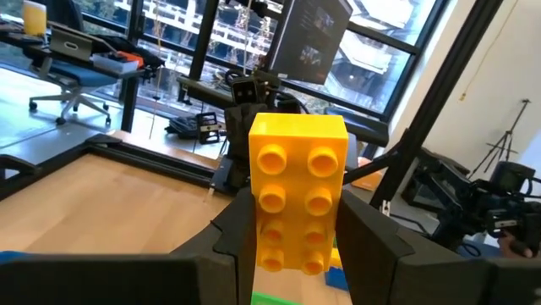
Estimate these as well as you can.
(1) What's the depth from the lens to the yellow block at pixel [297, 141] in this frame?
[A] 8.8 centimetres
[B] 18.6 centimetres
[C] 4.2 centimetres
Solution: [A] 8.8 centimetres
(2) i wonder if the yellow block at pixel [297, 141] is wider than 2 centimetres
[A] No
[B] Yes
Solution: [B] Yes
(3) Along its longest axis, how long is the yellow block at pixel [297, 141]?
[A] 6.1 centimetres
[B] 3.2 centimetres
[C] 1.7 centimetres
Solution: [A] 6.1 centimetres
